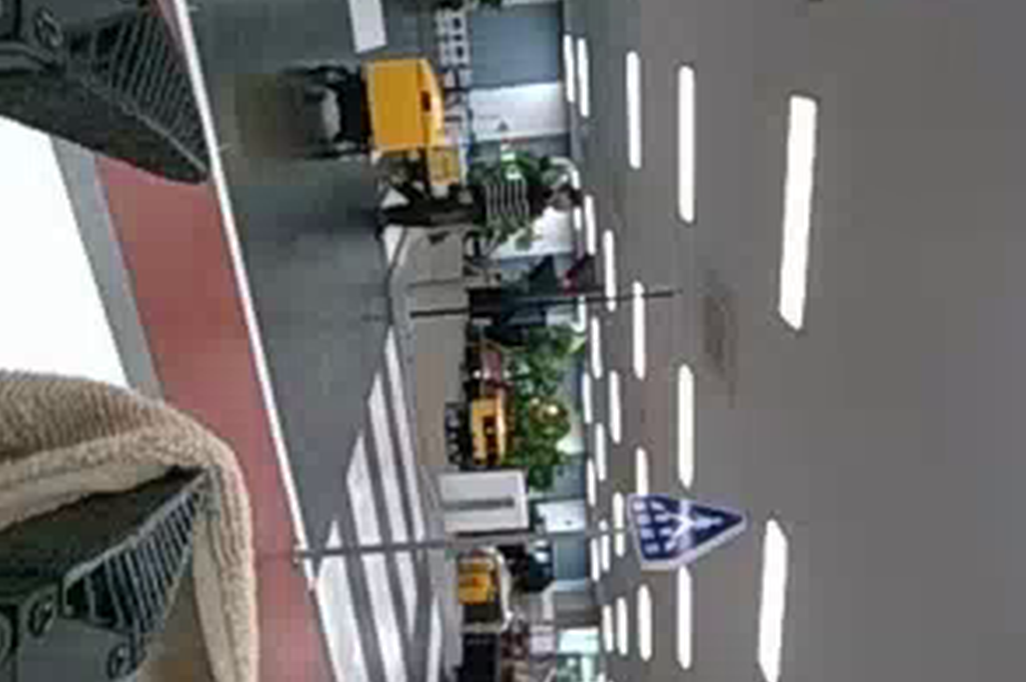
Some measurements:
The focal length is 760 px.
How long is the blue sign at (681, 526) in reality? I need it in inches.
18.8
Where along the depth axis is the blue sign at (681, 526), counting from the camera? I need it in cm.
333.1
